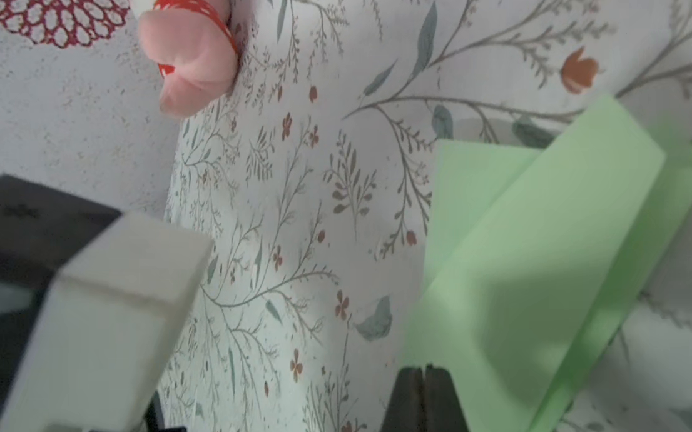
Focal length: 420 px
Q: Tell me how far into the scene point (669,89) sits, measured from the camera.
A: 8.1 cm
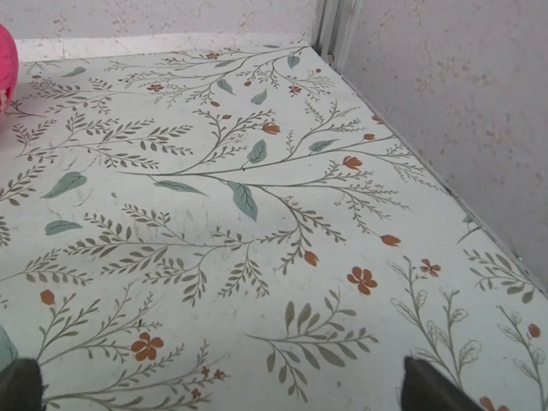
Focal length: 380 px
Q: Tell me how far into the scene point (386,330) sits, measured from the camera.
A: 21.8 cm
